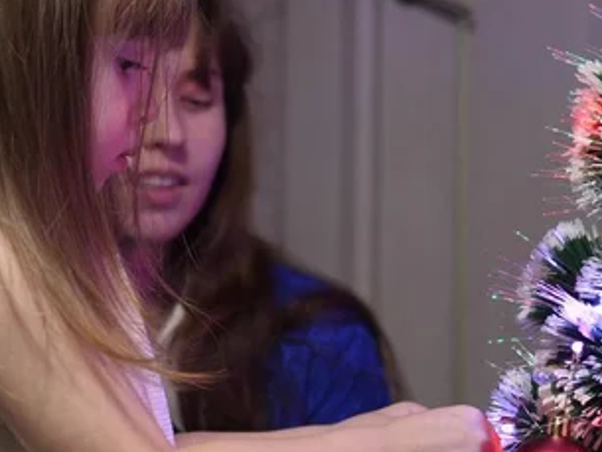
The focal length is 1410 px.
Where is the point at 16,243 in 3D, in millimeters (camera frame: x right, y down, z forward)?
(-161, 10, 804)

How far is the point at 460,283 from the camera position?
1.90m

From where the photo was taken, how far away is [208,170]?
52.3 inches

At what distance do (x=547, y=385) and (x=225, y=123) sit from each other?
2.30ft

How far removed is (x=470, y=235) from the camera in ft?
6.12

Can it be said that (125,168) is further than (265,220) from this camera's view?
No

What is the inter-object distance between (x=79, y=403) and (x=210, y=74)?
23.7 inches

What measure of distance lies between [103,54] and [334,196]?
1104 millimetres

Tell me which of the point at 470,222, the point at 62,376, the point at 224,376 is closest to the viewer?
the point at 62,376

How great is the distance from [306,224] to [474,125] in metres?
0.28

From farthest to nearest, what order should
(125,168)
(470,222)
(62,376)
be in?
(470,222), (125,168), (62,376)

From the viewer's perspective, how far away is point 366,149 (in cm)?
190

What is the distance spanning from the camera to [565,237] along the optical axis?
766 mm

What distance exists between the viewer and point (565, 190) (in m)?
1.63

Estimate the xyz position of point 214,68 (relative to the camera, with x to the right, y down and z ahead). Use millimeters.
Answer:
(-82, -150, 1340)

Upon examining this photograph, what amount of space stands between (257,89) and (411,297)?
0.35m

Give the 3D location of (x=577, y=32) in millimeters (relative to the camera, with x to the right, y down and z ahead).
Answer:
(334, -234, 1702)

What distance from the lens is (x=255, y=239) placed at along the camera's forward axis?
142 cm

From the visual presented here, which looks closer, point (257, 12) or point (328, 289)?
point (328, 289)

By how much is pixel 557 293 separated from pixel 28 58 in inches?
13.1

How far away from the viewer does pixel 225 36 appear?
137 cm

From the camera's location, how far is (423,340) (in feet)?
6.24

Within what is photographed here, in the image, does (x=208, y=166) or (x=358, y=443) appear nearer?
(x=358, y=443)
